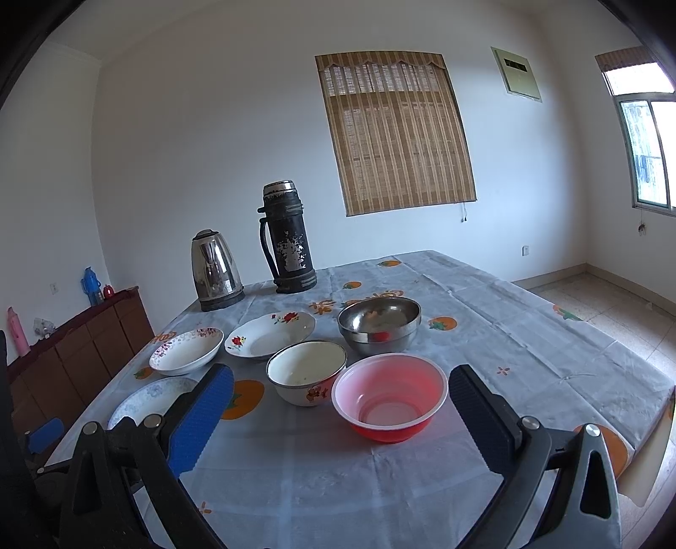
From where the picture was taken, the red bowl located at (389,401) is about 0.29 meters away.
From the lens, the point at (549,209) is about 2.02 meters away.
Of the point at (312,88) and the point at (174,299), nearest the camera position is the point at (312,88).
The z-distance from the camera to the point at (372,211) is 2.03 meters.
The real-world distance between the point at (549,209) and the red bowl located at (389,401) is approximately 2.97 meters.
